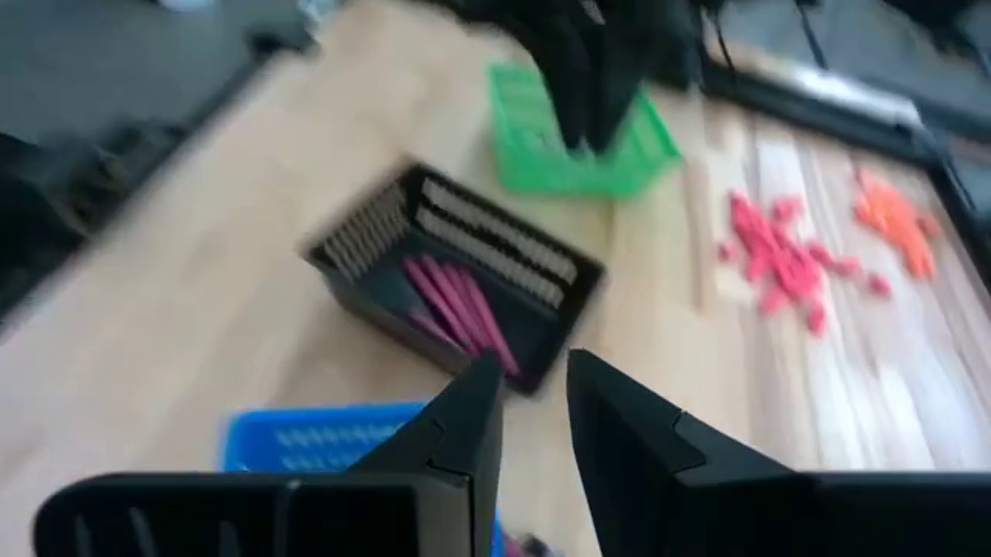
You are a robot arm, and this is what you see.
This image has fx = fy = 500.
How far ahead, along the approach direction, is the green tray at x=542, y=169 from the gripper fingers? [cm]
Roughly 31.7cm ahead of the tips.
